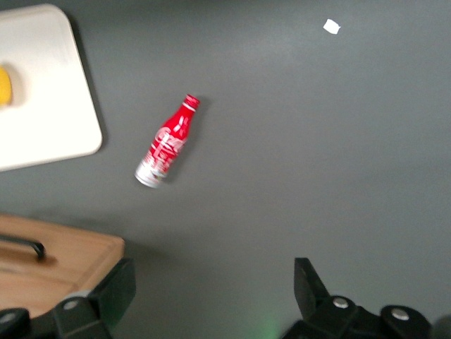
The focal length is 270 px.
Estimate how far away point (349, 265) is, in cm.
61.5
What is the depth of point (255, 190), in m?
0.569
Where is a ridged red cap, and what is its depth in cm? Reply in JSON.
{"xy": [192, 100], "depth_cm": 49.2}
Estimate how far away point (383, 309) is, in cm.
9.2
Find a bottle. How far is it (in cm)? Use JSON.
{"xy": [171, 137], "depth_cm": 49.2}
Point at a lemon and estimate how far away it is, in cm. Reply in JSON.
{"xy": [5, 82], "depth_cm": 49.3}
